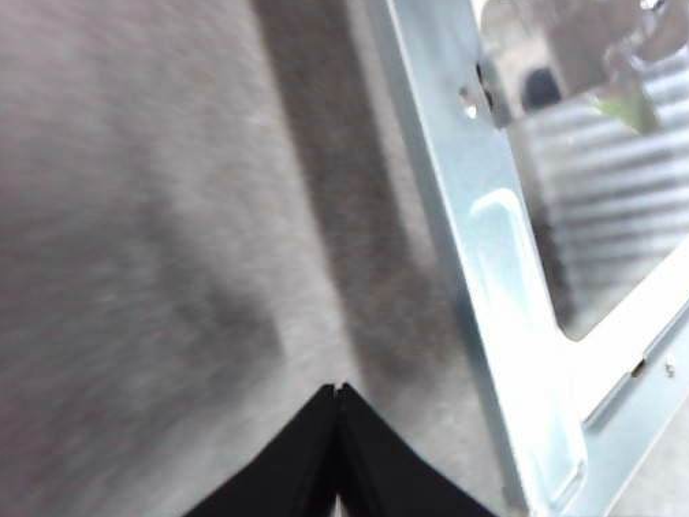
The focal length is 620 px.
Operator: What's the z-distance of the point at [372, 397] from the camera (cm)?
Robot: 16.6 centimeters or so.
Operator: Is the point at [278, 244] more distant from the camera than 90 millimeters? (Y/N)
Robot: Y
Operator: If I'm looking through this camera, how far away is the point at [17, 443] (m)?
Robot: 0.106 meters, roughly.
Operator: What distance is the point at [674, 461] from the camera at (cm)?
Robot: It's about 29.5 centimeters away.
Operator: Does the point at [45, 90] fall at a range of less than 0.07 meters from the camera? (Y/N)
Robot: N
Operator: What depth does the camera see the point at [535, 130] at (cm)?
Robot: It's roughly 21.5 centimeters from the lens.
